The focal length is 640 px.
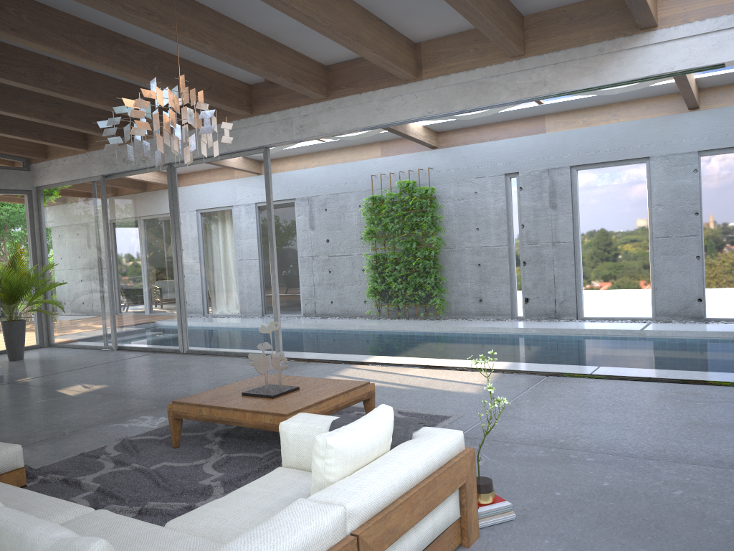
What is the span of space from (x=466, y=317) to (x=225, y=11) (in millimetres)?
6978

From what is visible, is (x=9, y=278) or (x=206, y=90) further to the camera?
(x=9, y=278)

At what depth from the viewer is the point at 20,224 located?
10.7 m

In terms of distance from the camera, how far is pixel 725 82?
8.95 metres

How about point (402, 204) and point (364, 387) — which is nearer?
point (364, 387)

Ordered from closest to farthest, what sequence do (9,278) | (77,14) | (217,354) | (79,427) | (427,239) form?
1. (79,427)
2. (77,14)
3. (217,354)
4. (9,278)
5. (427,239)

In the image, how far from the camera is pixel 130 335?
9.88 metres

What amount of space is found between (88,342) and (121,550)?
881 centimetres

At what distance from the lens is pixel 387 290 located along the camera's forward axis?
39.2 ft

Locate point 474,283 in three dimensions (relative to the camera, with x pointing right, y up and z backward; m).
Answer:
(1.90, -0.15, -11.19)

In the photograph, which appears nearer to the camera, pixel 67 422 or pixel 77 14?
pixel 67 422

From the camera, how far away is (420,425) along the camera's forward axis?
293 centimetres

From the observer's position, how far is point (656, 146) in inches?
374

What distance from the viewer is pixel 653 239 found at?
960 centimetres

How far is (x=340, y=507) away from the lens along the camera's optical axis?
2.09m

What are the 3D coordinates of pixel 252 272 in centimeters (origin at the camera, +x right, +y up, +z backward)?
(-152, 4, -844)

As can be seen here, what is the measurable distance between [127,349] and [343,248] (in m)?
4.57

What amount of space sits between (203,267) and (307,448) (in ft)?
20.4

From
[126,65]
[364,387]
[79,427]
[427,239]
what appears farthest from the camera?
[427,239]

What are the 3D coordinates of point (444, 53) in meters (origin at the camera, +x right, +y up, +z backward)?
(0.81, 2.30, -6.59)

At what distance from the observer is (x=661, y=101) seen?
9.50 meters

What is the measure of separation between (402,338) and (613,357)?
3.44m

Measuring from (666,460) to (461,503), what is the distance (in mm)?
1651
